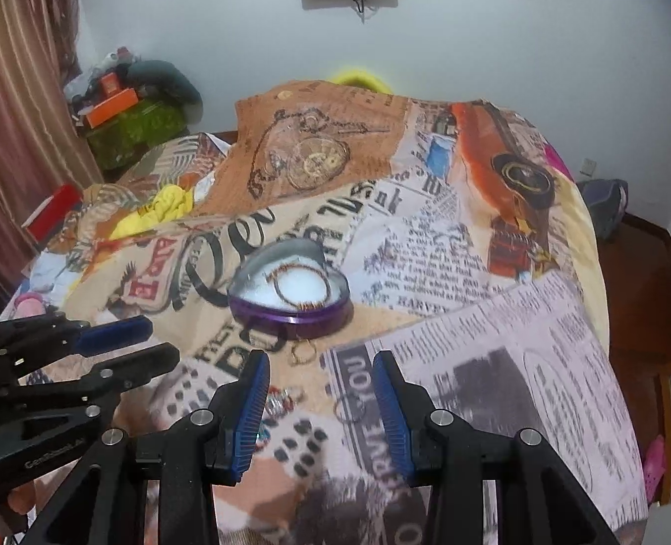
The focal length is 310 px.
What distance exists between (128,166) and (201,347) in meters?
1.572

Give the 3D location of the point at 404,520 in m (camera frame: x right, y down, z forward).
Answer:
(0.040, 0.133, 0.122)

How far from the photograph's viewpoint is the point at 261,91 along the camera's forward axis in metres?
1.333

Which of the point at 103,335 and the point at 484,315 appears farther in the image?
the point at 484,315

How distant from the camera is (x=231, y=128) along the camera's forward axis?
154.2 cm

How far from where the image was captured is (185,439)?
0.064 meters

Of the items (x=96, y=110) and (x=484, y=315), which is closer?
(x=484, y=315)

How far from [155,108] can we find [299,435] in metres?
1.720

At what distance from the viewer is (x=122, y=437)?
0.194ft

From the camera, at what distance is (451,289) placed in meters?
0.272

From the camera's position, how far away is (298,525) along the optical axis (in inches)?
4.97

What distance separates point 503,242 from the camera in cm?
31.1

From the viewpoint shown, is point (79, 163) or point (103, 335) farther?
point (79, 163)

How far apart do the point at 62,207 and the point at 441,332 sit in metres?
1.310

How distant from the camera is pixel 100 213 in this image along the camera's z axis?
2.384 feet

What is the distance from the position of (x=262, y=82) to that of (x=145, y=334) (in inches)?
59.75

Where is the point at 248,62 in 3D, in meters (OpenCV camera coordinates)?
(-0.412, -1.046, 1.211)

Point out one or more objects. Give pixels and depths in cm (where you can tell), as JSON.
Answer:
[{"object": "purple heart-shaped tin", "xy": [290, 314], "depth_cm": 22.8}, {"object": "cluttered green box", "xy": [133, 131], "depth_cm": 116.5}, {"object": "thin hoop", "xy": [351, 409]}, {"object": "bedcover", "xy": [476, 304], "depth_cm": 25.9}, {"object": "reddish beaded bracelet", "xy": [300, 286]}]
